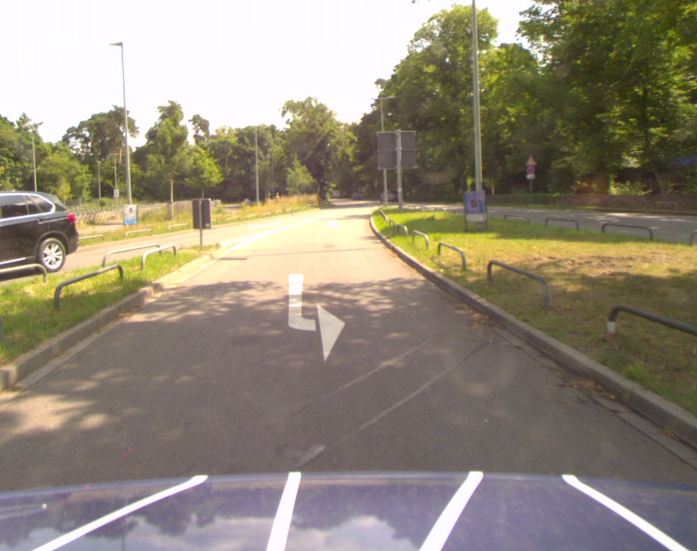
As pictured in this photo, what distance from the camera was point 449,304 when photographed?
25.4ft

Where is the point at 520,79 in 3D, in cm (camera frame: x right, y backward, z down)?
(1103, -3483, -1288)

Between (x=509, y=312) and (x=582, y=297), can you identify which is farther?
(x=582, y=297)

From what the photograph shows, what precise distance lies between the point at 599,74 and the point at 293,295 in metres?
28.2

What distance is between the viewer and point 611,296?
24.2 feet

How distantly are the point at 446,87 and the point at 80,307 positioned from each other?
5649cm

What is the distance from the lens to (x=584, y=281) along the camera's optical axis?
27.3 feet

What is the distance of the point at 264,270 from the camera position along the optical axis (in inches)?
443

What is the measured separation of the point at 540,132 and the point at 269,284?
128 ft

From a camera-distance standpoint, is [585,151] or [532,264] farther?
[585,151]

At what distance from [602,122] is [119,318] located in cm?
3888

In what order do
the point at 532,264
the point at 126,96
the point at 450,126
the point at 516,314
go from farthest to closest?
the point at 450,126 → the point at 126,96 → the point at 532,264 → the point at 516,314

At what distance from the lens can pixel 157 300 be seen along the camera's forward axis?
8.15m

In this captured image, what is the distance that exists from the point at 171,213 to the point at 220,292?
2530 centimetres

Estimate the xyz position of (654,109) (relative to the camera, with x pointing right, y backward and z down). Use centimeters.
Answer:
(1694, -3085, -940)

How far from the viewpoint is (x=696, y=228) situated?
56.2 feet

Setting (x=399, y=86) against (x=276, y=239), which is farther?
(x=399, y=86)

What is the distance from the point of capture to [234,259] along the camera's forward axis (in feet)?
42.1

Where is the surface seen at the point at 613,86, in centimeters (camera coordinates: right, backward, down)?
(1459, -3031, -1064)

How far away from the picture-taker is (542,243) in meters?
12.7

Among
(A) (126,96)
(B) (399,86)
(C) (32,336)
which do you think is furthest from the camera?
(B) (399,86)

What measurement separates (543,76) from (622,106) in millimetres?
7415

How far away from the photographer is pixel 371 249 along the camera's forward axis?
14.6m
